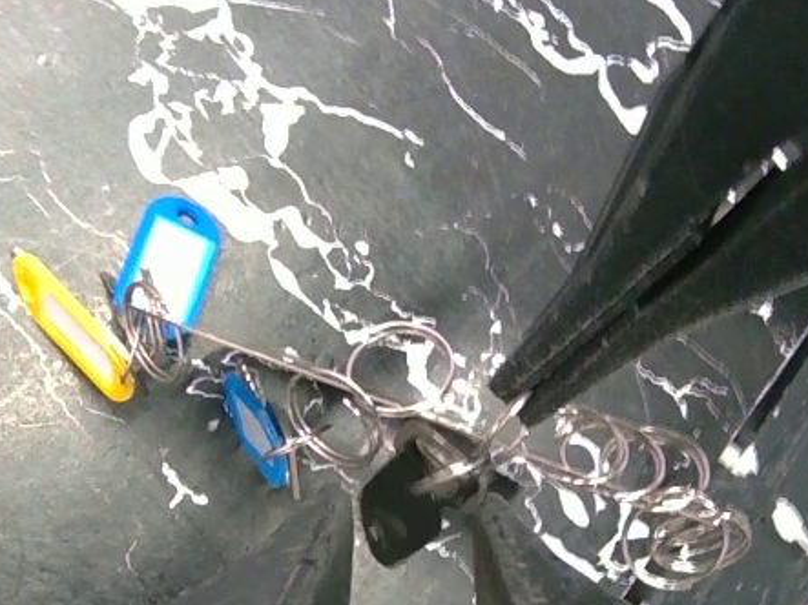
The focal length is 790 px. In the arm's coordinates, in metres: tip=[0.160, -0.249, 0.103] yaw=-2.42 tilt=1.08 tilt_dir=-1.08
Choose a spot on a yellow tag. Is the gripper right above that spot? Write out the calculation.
Yellow tag: pixel (90, 343)
Going straight down, the gripper lands at: (293, 514)
Offset right in the picture ≈ -0.057 m
Offset up in the picture ≈ 0.045 m
Picture right, in the arm's axes = (cos(yaw), sin(yaw)) = (cos(-2.42), sin(-2.42)) = (-0.751, -0.661)
Picture up, in the arm's axes = (-sin(yaw), cos(yaw)) = (0.661, -0.751)
Move = offset right × picture right + offset up × picture up = -0.057 × (-0.751, -0.661) + 0.045 × (0.661, -0.751) = (0.073, 0.004) m
New position = tip + move = (0.160, -0.249) + (0.073, 0.004) = (0.233, -0.245) m
Distance to move = √(0.073² + 0.004²) = 0.073 m
Lined up (within 0.02 m)? 0.073 ≥ 0.02, so no
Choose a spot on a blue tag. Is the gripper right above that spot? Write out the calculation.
Blue tag: pixel (256, 421)
Going straight down, the gripper lands at: (293, 514)
Offset right in the picture ≈ -0.012 m
Offset up in the picture ≈ 0.026 m
Picture right, in the arm's axes = (cos(yaw), sin(yaw)) = (cos(-2.42), sin(-2.42)) = (-0.751, -0.661)
Picture up, in the arm's axes = (-sin(yaw), cos(yaw)) = (0.661, -0.751)
Move = offset right × picture right + offset up × picture up = -0.012 × (-0.751, -0.661) + 0.026 × (0.661, -0.751) = (0.026, -0.012) m
New position = tip + move = (0.160, -0.249) + (0.026, -0.012) = (0.186, -0.261) m
Distance to move = √(0.026² + (-0.012)²) = 0.029 m
Lined up (within 0.02 m)? 0.029 ≥ 0.02, so no
